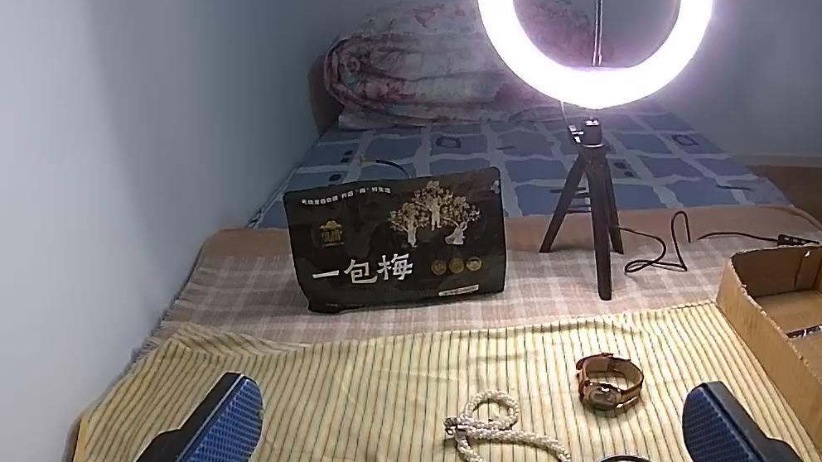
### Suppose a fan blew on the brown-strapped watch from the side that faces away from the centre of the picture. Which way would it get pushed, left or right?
Left

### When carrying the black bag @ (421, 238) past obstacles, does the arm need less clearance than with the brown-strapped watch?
No

